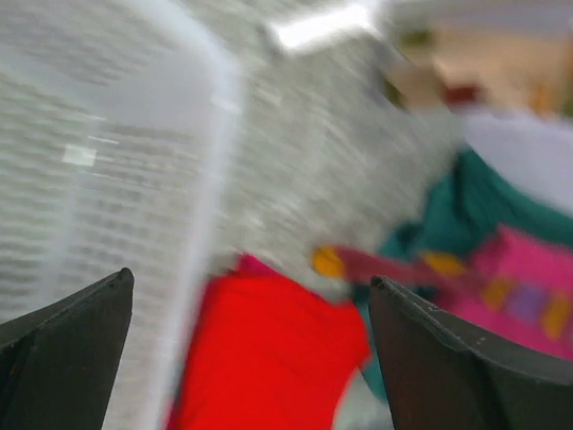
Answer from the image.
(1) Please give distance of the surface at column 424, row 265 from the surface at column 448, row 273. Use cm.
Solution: 2.8 cm
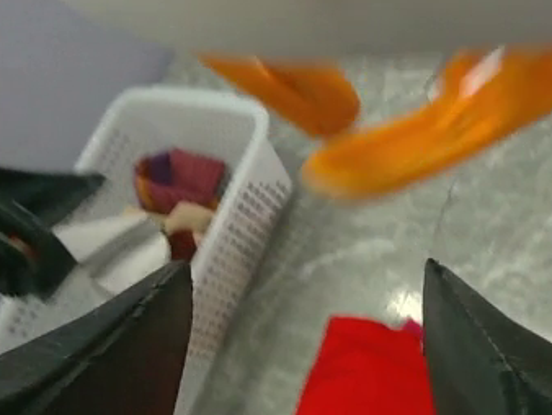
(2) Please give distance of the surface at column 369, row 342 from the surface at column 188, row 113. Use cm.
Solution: 32.4 cm
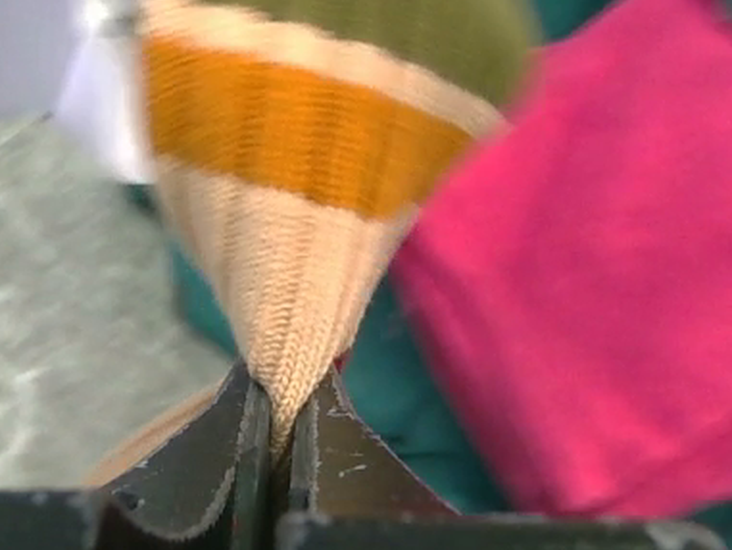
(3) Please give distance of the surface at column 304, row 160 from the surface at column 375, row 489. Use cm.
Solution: 5.6 cm
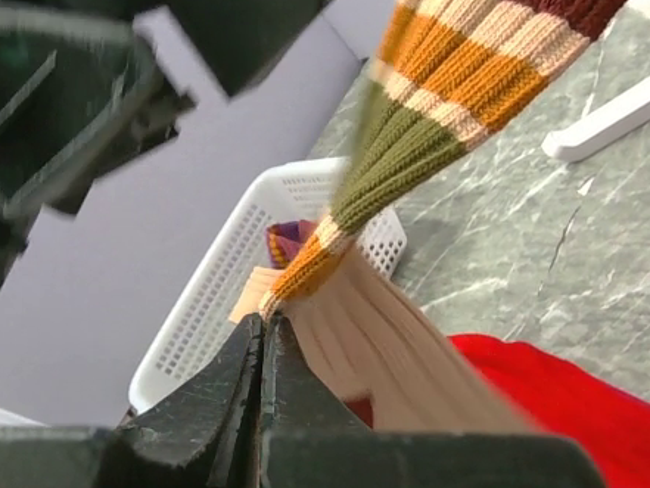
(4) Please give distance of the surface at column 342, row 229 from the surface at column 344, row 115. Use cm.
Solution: 85.2 cm
